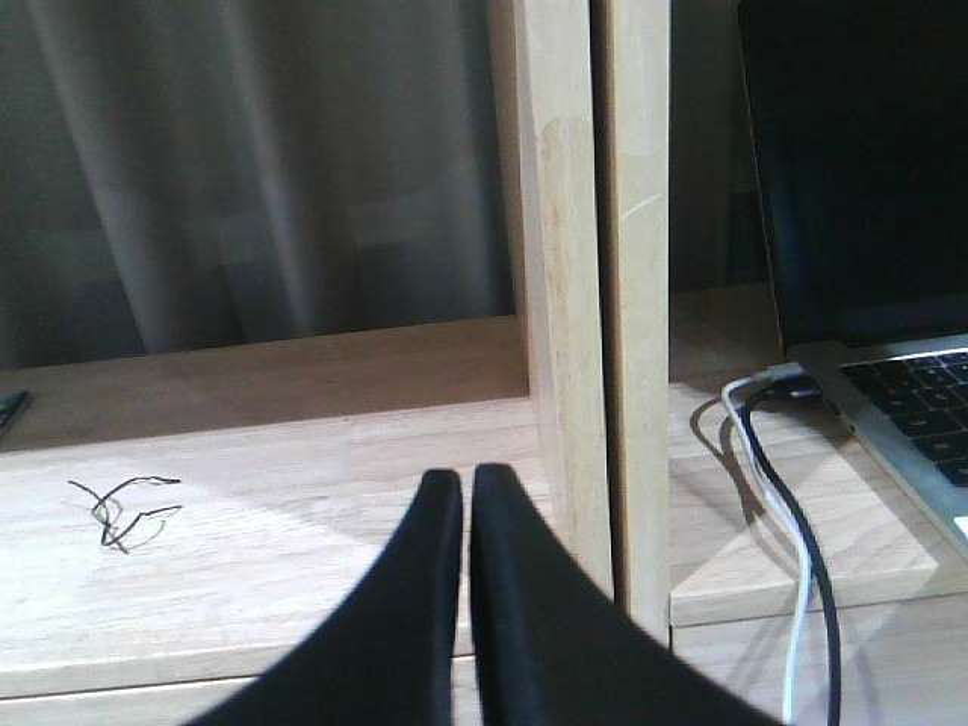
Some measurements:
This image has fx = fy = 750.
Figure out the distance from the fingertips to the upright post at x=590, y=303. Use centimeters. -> ~15 centimeters
